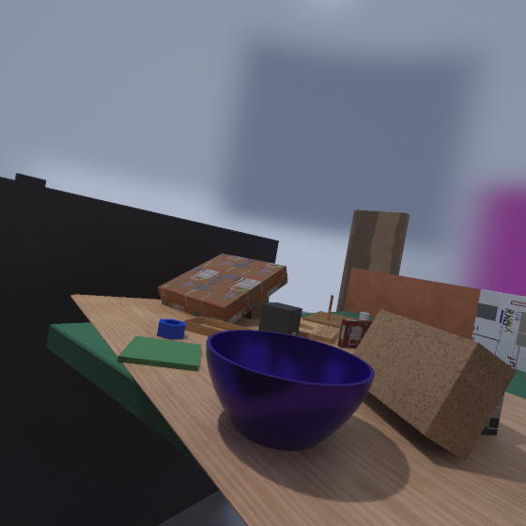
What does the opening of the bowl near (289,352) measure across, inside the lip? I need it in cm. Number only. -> 11
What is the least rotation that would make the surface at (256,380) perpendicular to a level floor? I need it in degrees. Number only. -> 8
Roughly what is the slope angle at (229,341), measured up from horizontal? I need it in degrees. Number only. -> 78
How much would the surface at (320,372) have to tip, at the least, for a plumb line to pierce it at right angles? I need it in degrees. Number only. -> 65
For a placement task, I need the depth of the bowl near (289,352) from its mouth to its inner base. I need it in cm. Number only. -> 5
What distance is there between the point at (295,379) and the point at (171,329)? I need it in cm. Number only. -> 19
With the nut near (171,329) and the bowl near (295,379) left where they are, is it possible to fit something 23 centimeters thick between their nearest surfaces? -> No.
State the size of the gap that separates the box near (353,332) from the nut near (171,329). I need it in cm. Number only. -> 23
